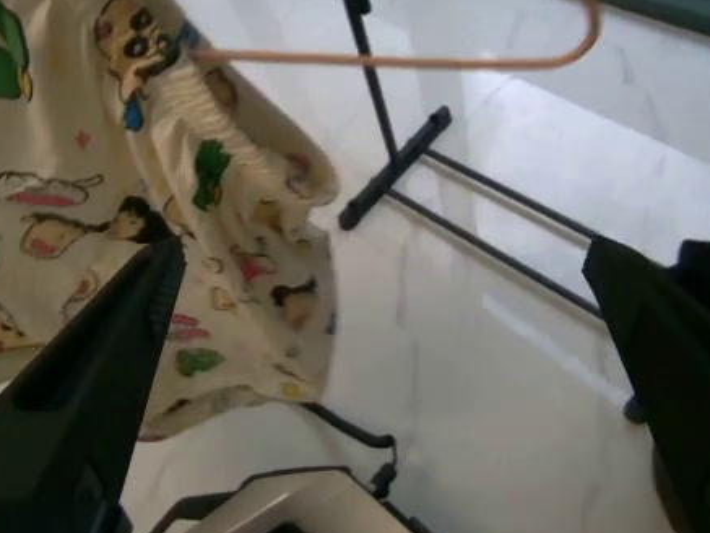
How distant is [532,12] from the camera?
1.421m

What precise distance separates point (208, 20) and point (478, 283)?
1.322 m

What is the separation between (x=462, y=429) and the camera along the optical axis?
993 mm

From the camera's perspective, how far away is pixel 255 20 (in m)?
1.698

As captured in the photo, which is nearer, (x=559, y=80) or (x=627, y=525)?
(x=627, y=525)

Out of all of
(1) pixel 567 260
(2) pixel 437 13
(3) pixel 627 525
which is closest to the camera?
(3) pixel 627 525

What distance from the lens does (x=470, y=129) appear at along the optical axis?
1.303 meters

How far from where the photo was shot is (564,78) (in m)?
1.296

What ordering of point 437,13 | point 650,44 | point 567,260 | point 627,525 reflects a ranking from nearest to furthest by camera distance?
1. point 627,525
2. point 567,260
3. point 650,44
4. point 437,13

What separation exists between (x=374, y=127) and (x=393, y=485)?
869 millimetres

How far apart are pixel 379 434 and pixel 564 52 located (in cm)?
104.2

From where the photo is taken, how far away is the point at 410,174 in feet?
4.228

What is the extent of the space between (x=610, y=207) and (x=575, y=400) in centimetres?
42.4

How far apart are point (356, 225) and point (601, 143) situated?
1.921 ft

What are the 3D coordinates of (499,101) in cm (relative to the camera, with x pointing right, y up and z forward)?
(36.2, 41.3, 131.8)

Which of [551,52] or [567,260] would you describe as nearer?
[567,260]

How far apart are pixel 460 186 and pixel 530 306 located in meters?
0.336

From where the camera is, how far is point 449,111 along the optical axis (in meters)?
1.307

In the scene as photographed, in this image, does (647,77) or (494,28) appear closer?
(647,77)

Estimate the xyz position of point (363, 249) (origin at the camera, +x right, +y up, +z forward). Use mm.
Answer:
(19, 40, 1221)

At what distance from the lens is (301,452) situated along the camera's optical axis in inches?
40.86

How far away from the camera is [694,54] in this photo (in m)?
1.230

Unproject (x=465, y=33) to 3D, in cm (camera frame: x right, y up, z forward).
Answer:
(30.6, 64.4, 144.8)
